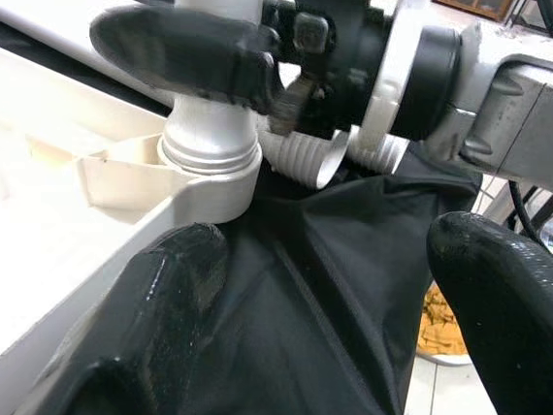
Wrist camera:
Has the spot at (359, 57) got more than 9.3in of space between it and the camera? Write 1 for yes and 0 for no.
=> 0
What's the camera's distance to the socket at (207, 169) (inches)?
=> Estimated at 7in.
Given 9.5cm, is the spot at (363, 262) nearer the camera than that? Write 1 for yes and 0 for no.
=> 0
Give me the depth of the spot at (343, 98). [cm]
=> 13cm.
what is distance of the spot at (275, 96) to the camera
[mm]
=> Around 129mm.
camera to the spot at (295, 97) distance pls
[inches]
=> Looks like 5in.
